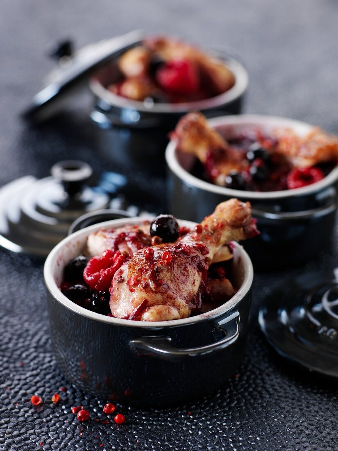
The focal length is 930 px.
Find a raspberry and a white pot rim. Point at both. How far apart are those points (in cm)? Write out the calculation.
Raspberry: pixel (103, 269), depth ~ 46.0 cm
White pot rim: pixel (126, 322), depth ~ 41.7 cm
Gap across the image ~ 2.5 cm
Depth gap = 46.0 - 41.7 = 4.3 cm
Total distance = sqrt(gap across the image**2 + depth gap**2) = sqrt(2.5**2 + 4.3**2) = 5.0 cm
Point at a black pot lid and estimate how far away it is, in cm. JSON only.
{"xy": [75, 73], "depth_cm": 66.5}
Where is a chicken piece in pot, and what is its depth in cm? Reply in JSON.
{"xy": [177, 267], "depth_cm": 43.6}
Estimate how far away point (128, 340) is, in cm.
42.0
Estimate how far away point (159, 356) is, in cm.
41.5
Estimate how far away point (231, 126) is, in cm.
62.4
